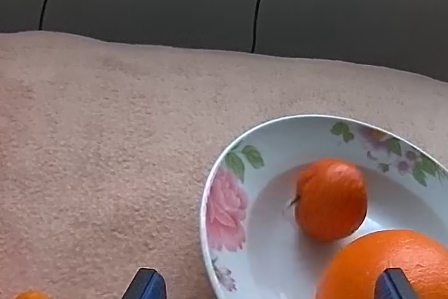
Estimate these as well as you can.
1. Suppose a half-photo thumbnail must include the part of the pink cloth seen at x=142, y=137. Which half, right or left, should it show?
left
2. Which image direction, right or left, takes a centred tool away from the pink cloth seen at x=142, y=137?
right
3. If arms enter from the left and right edges of the photo and the nearer arm always does the grasp, should the right arm take the small mandarin seen at x=331, y=199?
yes
